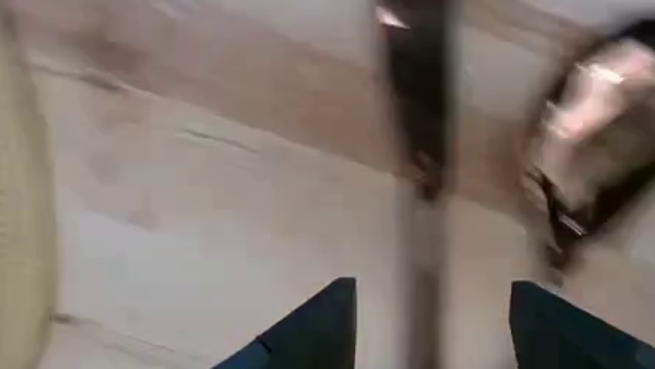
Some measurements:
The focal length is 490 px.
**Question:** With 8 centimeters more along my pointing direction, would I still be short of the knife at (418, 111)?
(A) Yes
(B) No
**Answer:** (B)

